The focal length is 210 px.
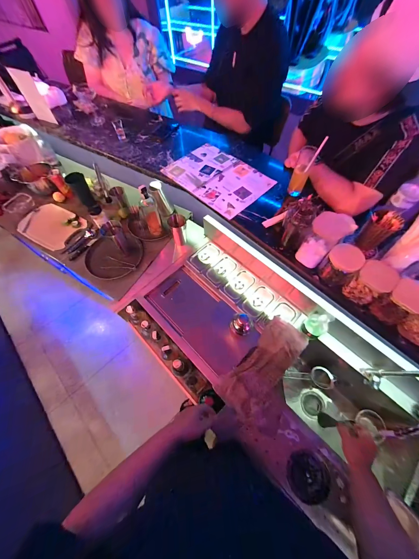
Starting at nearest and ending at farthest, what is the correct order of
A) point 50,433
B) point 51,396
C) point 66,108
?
point 66,108 < point 50,433 < point 51,396

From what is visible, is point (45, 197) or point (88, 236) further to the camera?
point (45, 197)

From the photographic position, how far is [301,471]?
2.254 feet

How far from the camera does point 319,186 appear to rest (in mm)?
810

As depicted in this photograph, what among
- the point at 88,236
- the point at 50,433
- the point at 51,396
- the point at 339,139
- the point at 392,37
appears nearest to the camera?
the point at 392,37

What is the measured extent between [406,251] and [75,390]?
6.845ft

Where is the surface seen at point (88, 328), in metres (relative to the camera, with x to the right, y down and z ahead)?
(-1.052, 0.425, 1.848)

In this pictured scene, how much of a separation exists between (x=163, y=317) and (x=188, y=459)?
19.55 inches

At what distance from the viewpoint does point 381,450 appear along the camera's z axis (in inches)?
37.19

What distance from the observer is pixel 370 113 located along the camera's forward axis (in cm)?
70.9

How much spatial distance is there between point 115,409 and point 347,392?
147.5cm

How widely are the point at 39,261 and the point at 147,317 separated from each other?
1731mm

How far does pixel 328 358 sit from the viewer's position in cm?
109.0

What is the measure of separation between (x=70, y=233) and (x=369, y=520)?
1.471m

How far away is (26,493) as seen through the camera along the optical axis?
109.5cm

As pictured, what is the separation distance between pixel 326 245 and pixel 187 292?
0.614m

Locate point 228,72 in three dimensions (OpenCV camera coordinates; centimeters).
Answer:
(10.7, -117.0, 120.0)

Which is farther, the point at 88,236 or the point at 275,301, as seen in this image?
the point at 88,236

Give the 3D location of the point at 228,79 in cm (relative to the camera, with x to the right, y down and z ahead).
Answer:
(11.1, -115.3, 122.2)

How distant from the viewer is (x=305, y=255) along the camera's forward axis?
67.9 cm

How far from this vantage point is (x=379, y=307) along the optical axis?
0.595 metres

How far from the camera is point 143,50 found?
51.04 inches

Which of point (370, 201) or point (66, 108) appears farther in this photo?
point (66, 108)
